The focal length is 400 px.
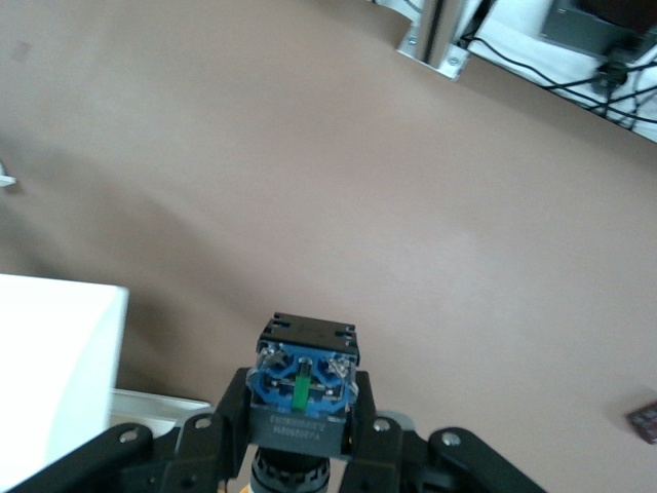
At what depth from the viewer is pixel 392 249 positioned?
1.606 feet

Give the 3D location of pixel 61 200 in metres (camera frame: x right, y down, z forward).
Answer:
(-0.372, -0.065, 0.541)

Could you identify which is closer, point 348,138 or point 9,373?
point 9,373

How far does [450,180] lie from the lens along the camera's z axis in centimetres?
49.0

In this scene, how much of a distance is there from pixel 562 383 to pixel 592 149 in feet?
0.923

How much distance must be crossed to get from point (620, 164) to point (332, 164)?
0.348 meters

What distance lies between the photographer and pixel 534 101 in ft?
1.605

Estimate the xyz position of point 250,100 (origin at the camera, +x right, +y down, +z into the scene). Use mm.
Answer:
(-107, -197, 528)

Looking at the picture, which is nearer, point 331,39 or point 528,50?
point 528,50

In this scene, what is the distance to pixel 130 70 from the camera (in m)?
0.550

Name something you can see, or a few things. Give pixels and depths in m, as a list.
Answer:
- yellow button (305, 385): 0.130 m

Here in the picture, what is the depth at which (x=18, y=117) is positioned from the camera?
561 millimetres

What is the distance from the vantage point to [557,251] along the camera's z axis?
1.540 feet

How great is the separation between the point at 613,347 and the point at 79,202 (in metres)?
0.697

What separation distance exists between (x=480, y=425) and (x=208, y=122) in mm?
510

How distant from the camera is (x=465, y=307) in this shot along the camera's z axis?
474mm

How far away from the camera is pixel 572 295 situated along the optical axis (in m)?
0.463

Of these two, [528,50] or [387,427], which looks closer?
[387,427]
